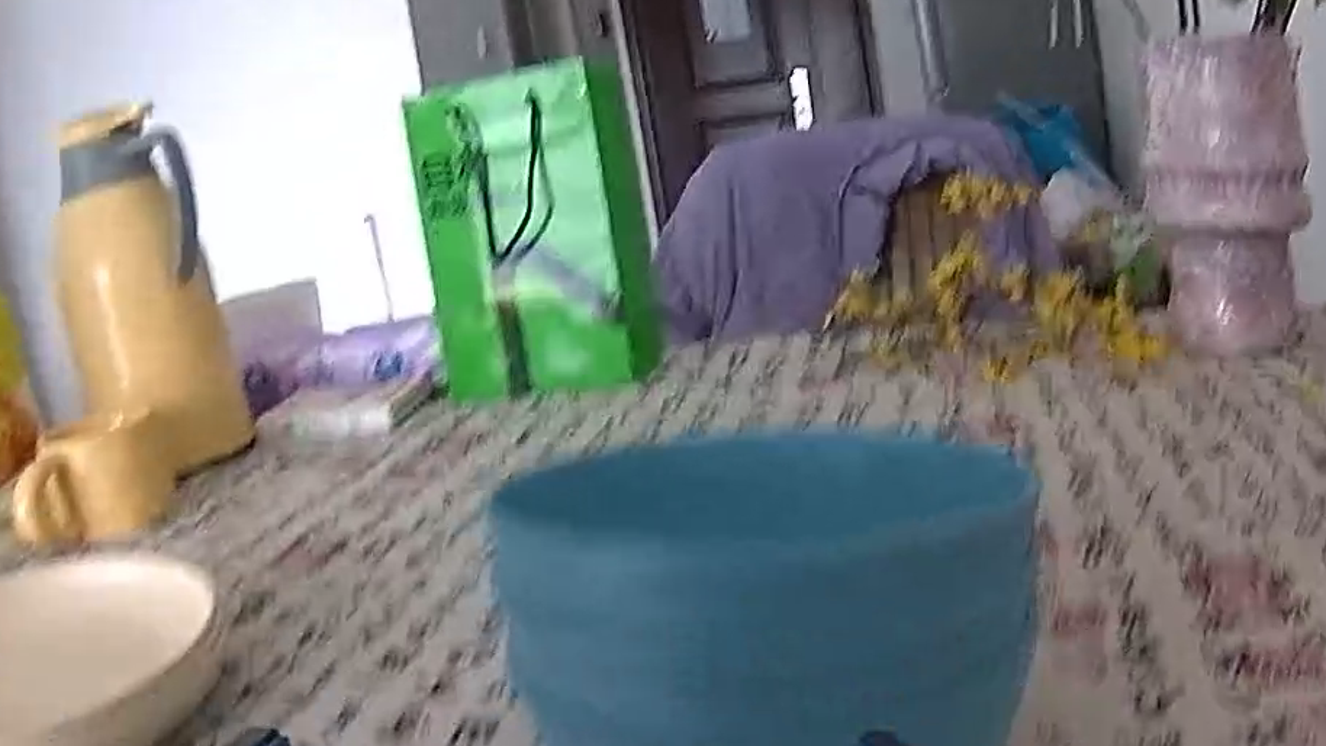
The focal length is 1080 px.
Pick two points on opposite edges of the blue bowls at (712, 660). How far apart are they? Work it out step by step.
Physical span: about 13.0 cm
Endpoints: (507, 665), (1032, 654)
Span in the image = sqrt((1032 - 507)^2 + (665 - 654)^2) = 525 px
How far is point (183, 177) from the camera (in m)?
0.799
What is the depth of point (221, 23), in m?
3.109
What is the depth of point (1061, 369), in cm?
72.4
